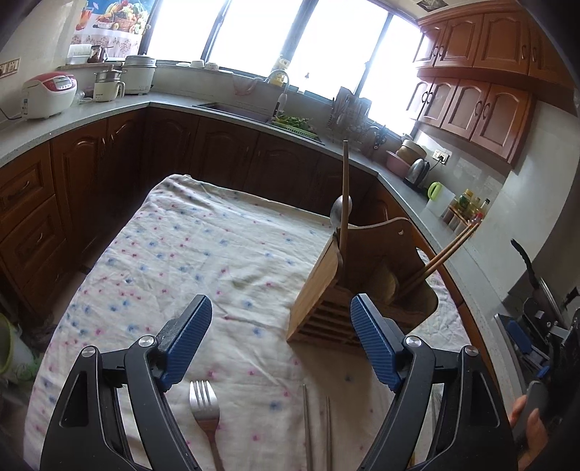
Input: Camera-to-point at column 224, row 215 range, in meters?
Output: 0.43
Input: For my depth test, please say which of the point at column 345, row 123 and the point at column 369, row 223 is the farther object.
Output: point at column 345, row 123
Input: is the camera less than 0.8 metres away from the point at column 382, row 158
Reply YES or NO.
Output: NO
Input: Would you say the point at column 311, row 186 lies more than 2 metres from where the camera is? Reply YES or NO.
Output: NO
